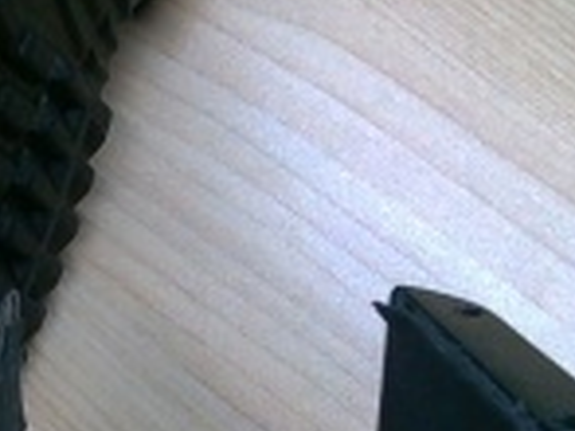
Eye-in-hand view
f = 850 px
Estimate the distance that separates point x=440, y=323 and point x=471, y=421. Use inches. 0.6 inches
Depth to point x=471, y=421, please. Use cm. 8.4 centimeters
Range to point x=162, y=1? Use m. 0.191 meters
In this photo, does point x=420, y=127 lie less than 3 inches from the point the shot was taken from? nope
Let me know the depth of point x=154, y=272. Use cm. 16.9 centimeters
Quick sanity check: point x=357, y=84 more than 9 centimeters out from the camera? yep
